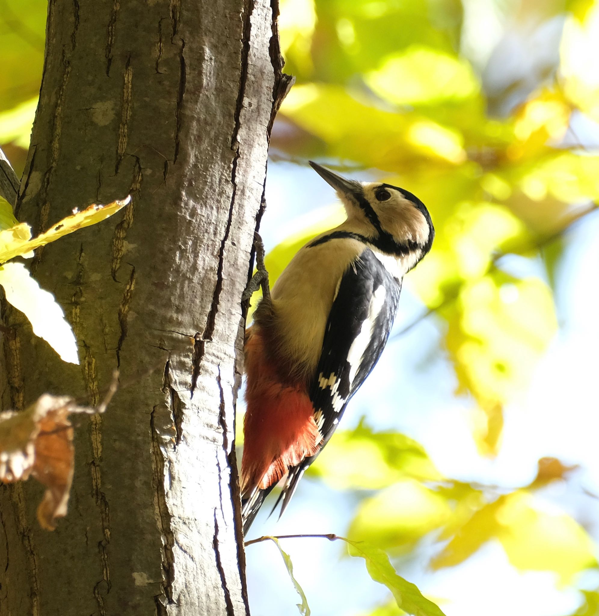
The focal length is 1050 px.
<question>Is the breadth of the woodpecker at (x=324, y=331) smaller than 160 mm?
a. No
b. Yes</question>
<answer>b</answer>
<question>What is the longest dimension of the woodpecker at (x=324, y=331)?
a. 106 mm
b. 824 mm
c. 416 mm
d. 210 mm</question>
<answer>d</answer>
